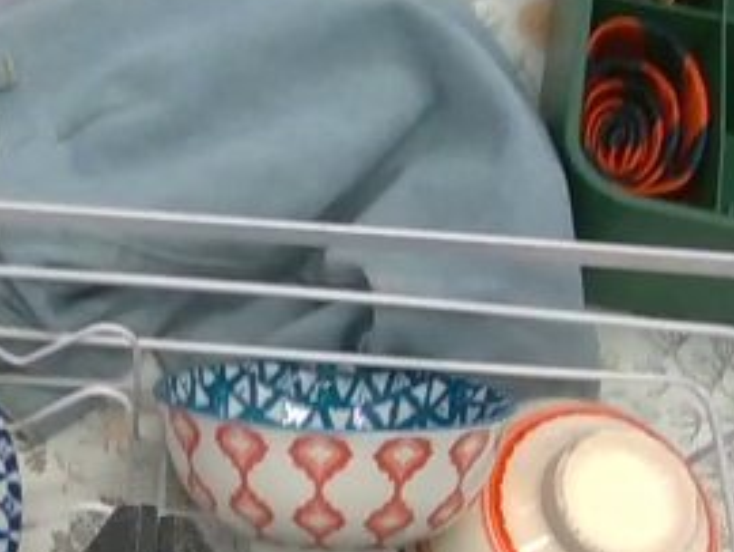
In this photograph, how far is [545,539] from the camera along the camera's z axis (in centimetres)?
35.4

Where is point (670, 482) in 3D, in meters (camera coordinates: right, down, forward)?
(0.096, 0.068, 0.361)

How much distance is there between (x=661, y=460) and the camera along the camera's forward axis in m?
0.365

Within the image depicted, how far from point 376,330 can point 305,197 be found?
61 millimetres

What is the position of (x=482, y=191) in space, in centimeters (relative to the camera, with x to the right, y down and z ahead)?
(3.9, -2.9, 39.6)

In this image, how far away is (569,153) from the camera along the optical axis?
417 millimetres

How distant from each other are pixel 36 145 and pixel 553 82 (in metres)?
0.216

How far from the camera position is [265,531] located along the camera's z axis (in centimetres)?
31.4

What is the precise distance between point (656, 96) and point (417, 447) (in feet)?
0.787

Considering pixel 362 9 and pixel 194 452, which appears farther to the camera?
pixel 362 9

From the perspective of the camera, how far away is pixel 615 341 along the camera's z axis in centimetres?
48.1

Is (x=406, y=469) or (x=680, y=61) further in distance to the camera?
(x=680, y=61)

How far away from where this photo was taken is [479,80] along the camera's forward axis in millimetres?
410

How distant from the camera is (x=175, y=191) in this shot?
39.0cm

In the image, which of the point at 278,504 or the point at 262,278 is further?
the point at 262,278

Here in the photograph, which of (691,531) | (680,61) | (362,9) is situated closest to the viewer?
(691,531)

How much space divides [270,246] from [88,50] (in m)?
0.129

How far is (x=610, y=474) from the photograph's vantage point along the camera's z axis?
35.8 cm

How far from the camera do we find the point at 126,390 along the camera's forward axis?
41.6cm

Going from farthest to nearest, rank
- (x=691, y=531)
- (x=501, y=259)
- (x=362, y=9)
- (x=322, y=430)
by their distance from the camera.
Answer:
1. (x=362, y=9)
2. (x=501, y=259)
3. (x=691, y=531)
4. (x=322, y=430)

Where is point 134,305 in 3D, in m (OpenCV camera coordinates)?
(-0.086, 0.011, 0.391)

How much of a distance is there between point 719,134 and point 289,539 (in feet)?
0.814

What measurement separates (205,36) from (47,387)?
0.151 meters
